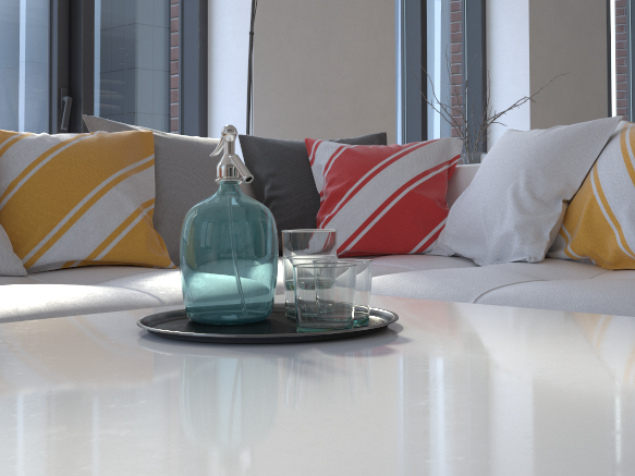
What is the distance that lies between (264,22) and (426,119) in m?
1.67

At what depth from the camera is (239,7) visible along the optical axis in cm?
455

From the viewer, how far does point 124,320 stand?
135 centimetres

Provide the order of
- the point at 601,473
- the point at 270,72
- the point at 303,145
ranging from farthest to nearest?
1. the point at 270,72
2. the point at 303,145
3. the point at 601,473

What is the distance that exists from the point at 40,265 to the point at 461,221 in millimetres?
1162

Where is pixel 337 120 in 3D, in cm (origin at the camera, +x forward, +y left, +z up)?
(488, -10, 60)

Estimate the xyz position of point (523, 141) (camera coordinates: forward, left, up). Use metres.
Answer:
(2.73, -0.59, 0.28)

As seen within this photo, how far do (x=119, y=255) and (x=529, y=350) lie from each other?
5.41 ft

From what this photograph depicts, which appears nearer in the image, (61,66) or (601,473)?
(601,473)

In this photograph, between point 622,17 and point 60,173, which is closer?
point 60,173

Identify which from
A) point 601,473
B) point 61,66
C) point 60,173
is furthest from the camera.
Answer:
point 61,66

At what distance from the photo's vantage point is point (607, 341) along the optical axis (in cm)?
109

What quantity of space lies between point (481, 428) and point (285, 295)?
2.19ft

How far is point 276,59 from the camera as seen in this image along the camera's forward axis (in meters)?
4.59

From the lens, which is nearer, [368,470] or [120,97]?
[368,470]

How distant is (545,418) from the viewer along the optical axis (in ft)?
2.34

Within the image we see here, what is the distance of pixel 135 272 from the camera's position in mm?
2415

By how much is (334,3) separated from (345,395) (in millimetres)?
4245

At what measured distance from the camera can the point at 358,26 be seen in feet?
16.3

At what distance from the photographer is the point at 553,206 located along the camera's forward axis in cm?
257

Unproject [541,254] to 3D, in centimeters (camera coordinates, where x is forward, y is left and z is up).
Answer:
(250, -59, -4)

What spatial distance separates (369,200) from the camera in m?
2.96

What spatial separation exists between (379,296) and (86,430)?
954 mm
